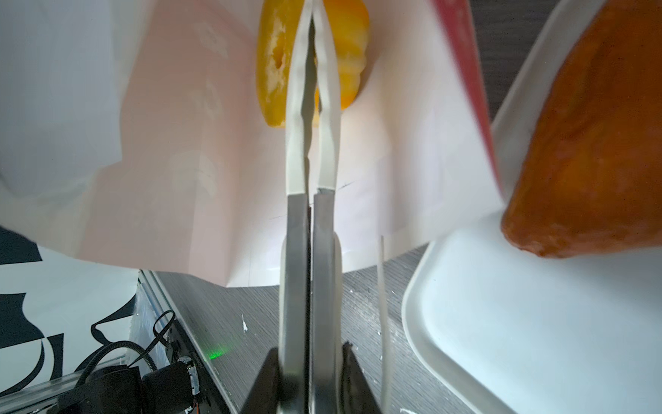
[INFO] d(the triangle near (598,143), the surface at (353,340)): 184 millimeters.
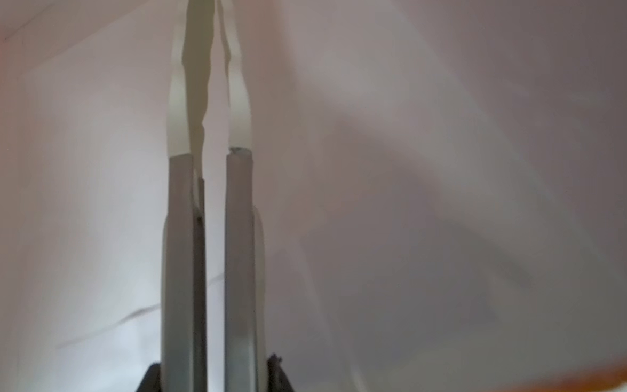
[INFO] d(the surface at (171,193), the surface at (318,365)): 122 millimeters.
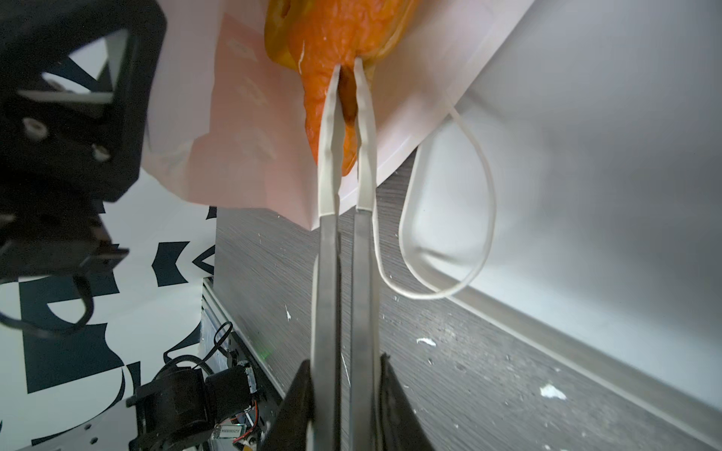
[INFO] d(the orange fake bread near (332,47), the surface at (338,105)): 36 millimeters.
